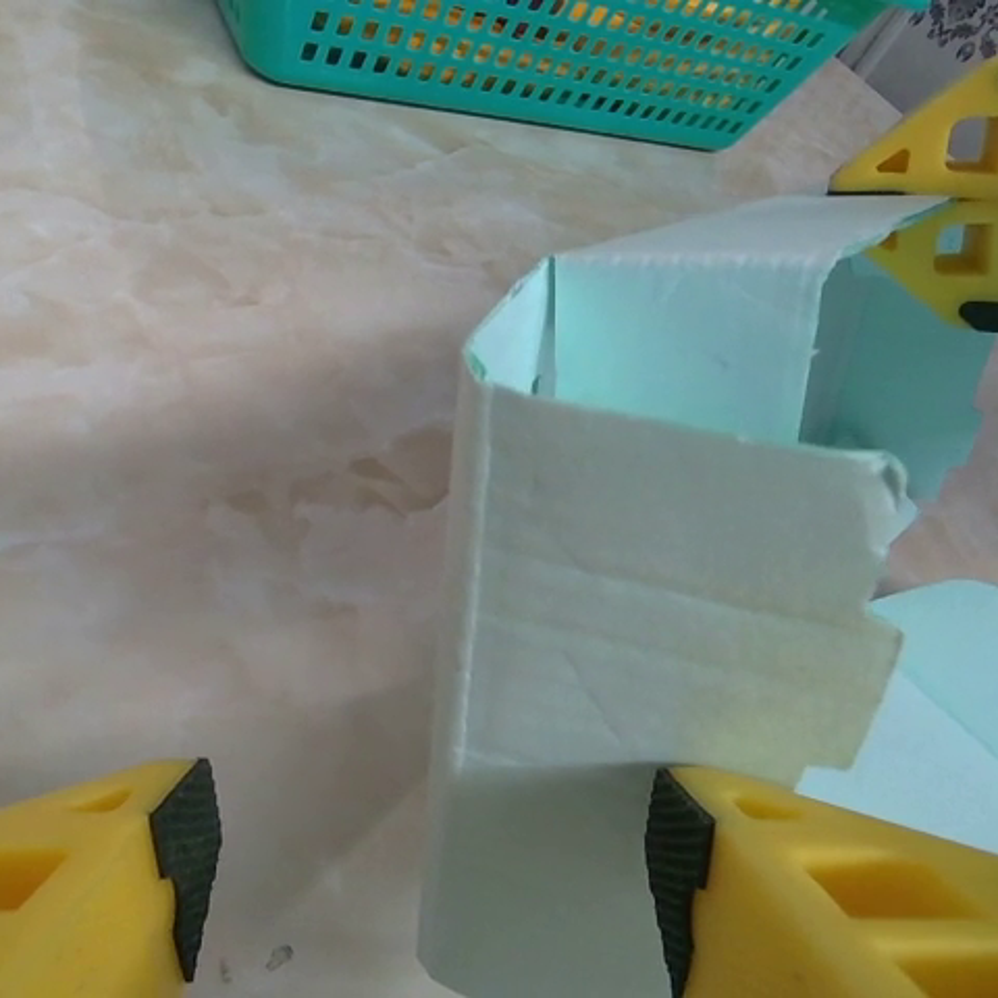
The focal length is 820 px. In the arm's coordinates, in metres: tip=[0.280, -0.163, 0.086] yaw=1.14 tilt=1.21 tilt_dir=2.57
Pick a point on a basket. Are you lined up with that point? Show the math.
Basket: at (655, 71)
Where the gripper would land if it went straight down: (284, 953)
Offset right in the picture ≈ 0.117 m
Offset up in the picture ≈ 0.370 m
Picture right, in the arm's axes = (cos(yaw), sin(yaw)) = (cos(1.14), sin(1.14)) = (0.418, 0.909)
Picture up, in the arm's axes = (-sin(yaw), cos(yaw)) = (-0.909, 0.418)
Move = offset right × picture right + offset up × picture up = 0.117 × (0.418, 0.909) + 0.370 × (-0.909, 0.418) = (-0.287, 0.261) m
Target = tip + move = (0.280, -0.163) + (-0.287, 0.261) = (-0.007, 0.098) m
Distance to move = √((-0.287)² + 0.261²) = 0.388 m
Lined up (within 0.02 m)? 0.388 ≥ 0.02, so no
